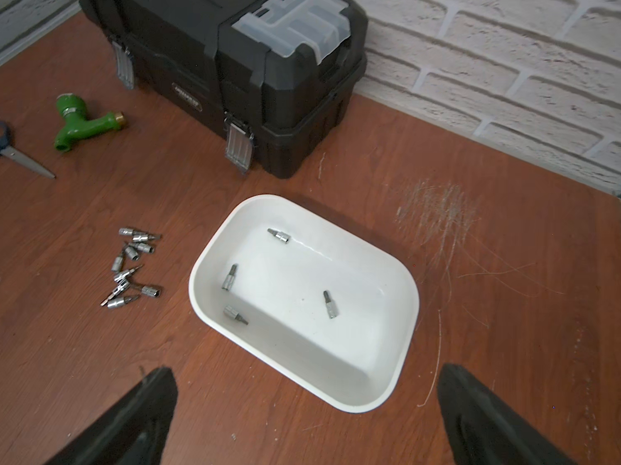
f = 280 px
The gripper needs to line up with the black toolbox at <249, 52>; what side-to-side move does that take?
Left: 69 mm.
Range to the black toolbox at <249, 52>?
Roughly 310 mm.
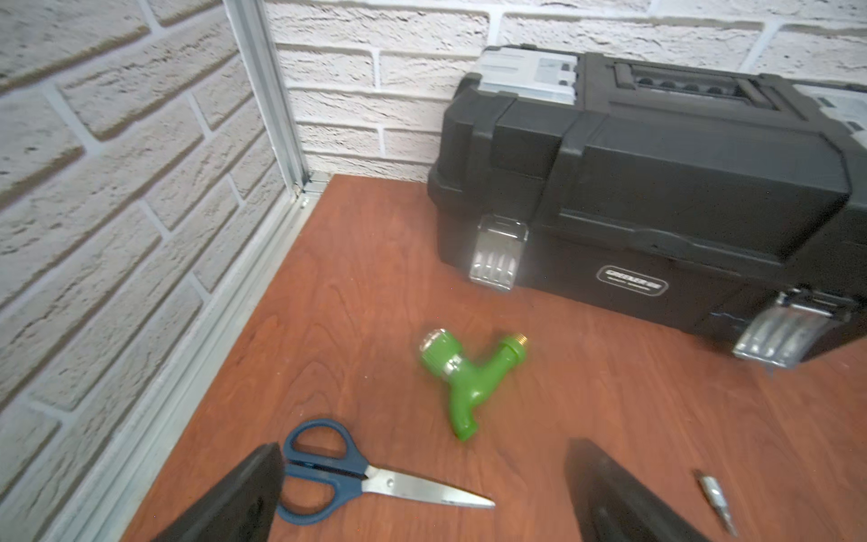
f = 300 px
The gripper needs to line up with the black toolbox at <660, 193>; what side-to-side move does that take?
Right: 182 mm.
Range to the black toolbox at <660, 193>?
Roughly 236 mm.
